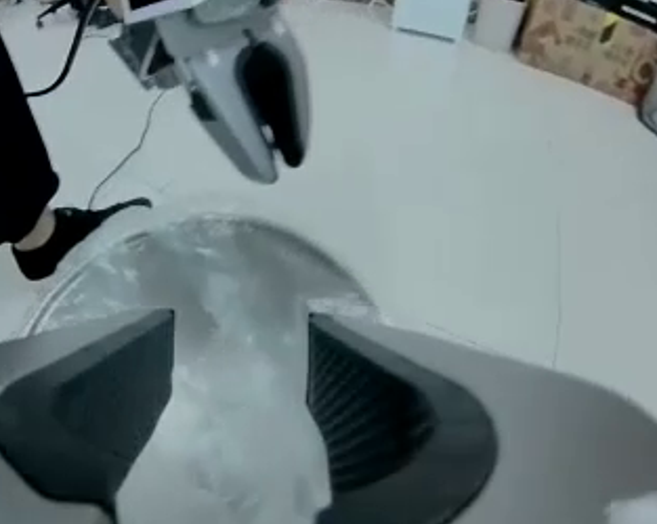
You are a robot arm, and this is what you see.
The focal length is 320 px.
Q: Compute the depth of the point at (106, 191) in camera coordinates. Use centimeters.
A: ~58.3 centimeters
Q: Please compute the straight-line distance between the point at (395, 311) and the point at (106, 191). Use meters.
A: ~0.639 meters
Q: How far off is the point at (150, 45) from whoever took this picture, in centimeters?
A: ~12.8 centimeters
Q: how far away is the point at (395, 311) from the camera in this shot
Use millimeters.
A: ~538 millimeters
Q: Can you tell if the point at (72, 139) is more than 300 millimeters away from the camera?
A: Yes
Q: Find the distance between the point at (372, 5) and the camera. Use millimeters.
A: ~1357 millimeters
